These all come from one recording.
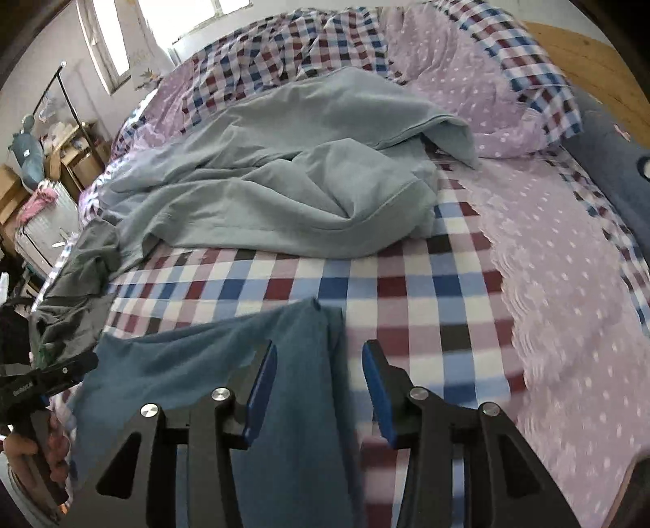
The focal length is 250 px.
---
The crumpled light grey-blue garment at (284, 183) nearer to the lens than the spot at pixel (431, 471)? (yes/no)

No.

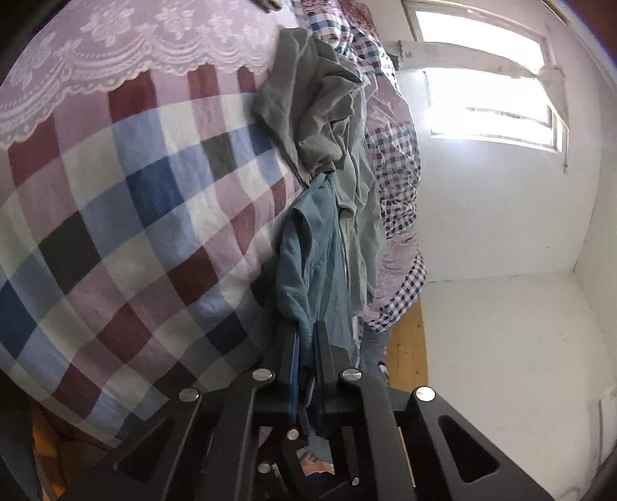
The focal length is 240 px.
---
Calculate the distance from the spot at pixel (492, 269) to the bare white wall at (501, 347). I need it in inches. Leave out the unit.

28.2

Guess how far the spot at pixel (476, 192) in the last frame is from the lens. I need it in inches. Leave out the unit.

48.5

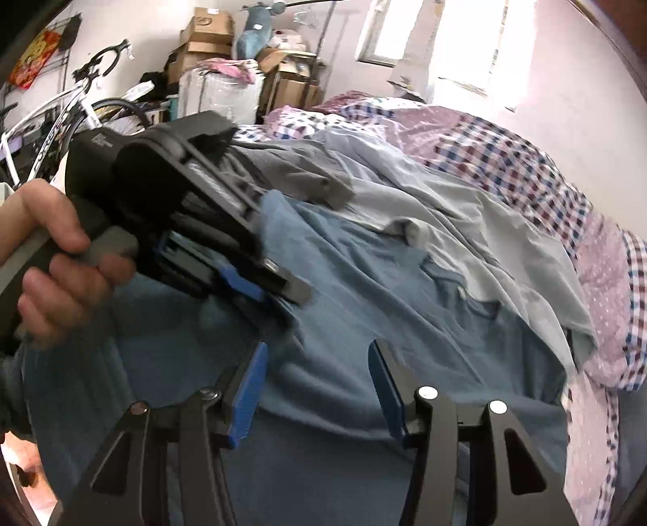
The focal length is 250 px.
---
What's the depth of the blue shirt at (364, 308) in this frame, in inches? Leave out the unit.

9.2

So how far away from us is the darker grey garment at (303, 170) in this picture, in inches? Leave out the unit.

15.1

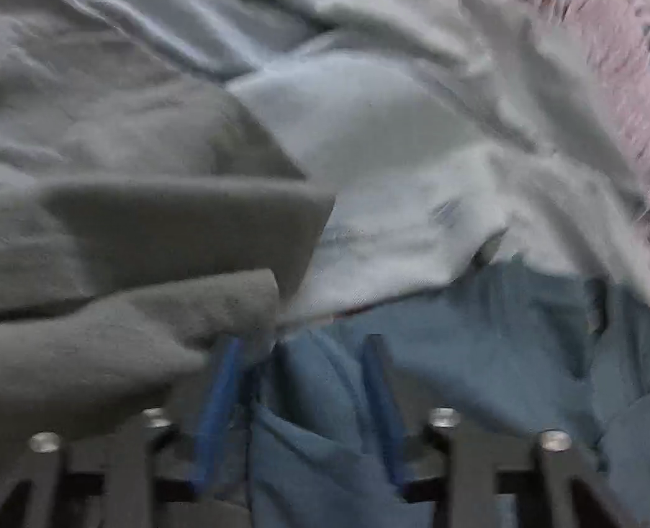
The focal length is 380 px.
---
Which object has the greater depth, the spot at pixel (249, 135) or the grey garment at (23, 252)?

spot at pixel (249, 135)

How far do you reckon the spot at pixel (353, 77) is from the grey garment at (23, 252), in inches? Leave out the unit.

7.5

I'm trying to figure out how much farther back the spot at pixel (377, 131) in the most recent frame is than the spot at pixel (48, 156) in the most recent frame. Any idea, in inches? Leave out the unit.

4.0

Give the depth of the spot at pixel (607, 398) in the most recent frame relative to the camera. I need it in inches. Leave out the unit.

10.1

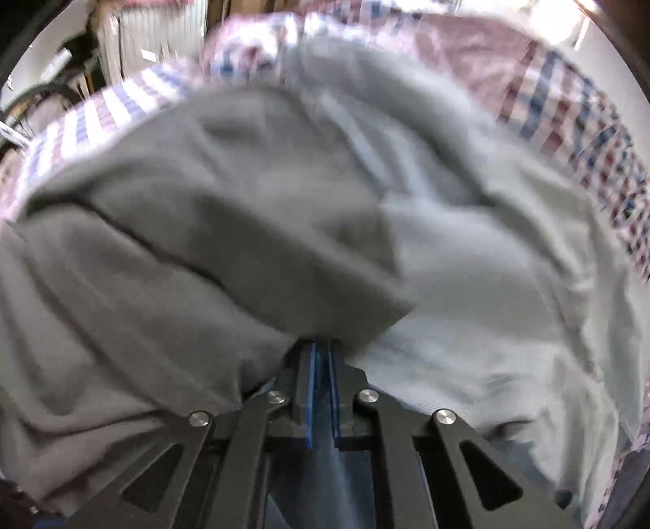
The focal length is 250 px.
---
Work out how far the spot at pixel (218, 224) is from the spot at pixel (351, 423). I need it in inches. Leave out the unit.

4.9

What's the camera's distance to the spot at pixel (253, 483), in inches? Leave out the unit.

1.7

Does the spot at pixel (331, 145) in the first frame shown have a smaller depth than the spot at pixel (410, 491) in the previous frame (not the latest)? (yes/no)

No.

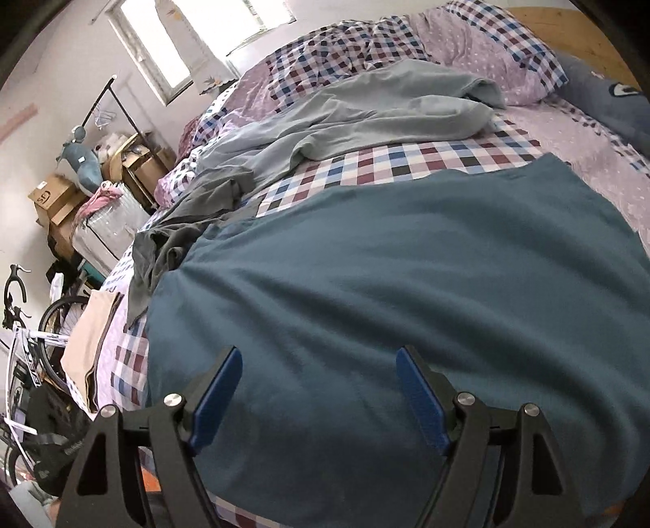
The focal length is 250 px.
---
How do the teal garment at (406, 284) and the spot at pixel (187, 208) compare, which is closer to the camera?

teal garment at (406, 284)

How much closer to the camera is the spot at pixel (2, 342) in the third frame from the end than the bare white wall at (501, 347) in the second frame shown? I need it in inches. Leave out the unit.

42.2

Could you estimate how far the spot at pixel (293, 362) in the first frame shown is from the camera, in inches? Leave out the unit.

6.1

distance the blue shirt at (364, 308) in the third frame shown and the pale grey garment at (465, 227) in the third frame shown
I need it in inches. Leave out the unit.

13.3

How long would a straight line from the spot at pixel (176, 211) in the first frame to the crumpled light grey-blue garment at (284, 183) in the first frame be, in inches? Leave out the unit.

6.9

